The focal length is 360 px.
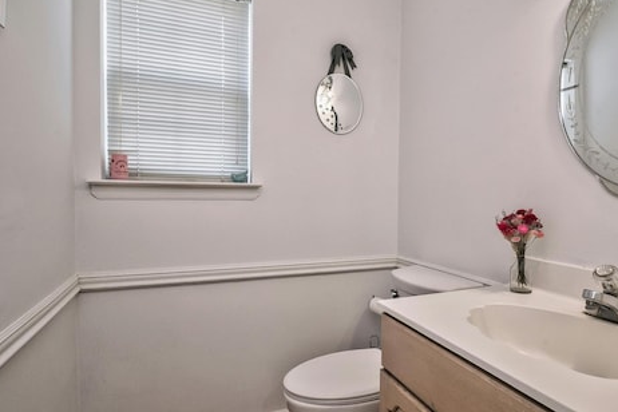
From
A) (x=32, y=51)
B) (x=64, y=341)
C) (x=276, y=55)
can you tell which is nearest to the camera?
(x=32, y=51)

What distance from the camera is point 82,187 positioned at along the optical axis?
1634mm

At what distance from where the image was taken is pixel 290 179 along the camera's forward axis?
188 cm

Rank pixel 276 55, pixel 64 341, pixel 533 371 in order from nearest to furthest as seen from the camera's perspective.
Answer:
pixel 533 371, pixel 64 341, pixel 276 55

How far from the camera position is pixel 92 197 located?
1.65 meters

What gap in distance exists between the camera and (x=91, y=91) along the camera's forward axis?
1.62m

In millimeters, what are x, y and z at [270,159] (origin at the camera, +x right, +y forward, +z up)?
(-182, 1845, 241)

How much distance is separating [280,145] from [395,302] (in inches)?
42.2

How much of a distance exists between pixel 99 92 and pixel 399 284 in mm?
1594

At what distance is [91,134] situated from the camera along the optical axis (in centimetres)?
164

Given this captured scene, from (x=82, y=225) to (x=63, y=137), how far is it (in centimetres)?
39

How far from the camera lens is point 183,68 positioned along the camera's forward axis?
5.82ft

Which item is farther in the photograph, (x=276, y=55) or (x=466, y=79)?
(x=276, y=55)

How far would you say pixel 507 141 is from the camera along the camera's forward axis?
1.30m

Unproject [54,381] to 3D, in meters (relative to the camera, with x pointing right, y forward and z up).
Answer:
(-0.83, 1.34, -0.57)

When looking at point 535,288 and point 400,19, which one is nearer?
point 535,288

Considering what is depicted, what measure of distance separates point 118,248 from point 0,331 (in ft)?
2.50

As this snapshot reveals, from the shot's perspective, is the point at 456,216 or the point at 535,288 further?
the point at 456,216

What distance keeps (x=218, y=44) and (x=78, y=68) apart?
1.97 ft

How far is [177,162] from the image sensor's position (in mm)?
1795

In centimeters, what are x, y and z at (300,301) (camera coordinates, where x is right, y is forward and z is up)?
(-3, 193, -49)

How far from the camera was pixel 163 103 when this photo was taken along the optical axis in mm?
1758

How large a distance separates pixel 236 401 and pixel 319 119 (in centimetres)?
147
